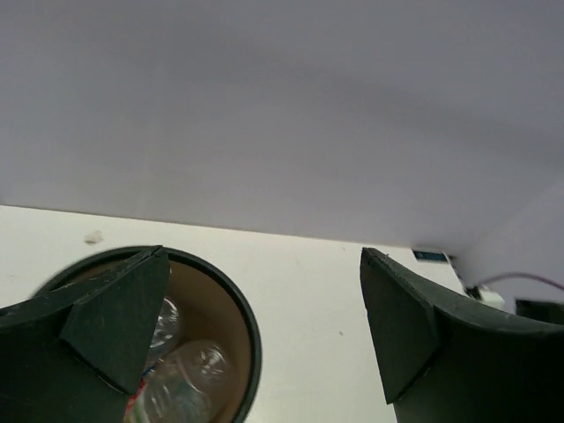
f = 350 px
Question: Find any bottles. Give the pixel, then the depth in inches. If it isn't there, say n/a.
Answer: (187, 381), 12.4 inches

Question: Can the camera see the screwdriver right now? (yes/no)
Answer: No

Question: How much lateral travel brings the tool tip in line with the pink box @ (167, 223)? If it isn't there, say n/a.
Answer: n/a

